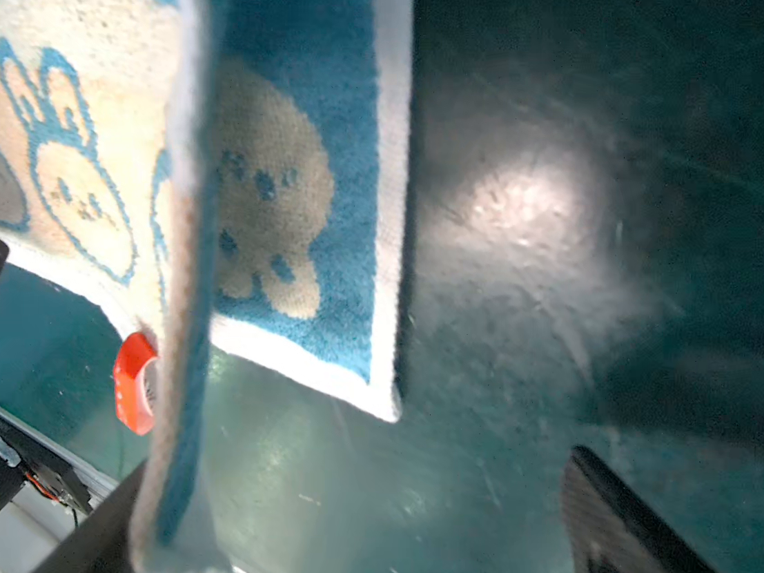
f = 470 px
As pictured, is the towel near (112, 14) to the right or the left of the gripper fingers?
Left.
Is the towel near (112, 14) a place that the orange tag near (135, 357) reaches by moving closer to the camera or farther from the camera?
Closer.
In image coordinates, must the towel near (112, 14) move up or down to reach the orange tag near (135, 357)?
Down.
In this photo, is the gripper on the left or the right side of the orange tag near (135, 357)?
Right.
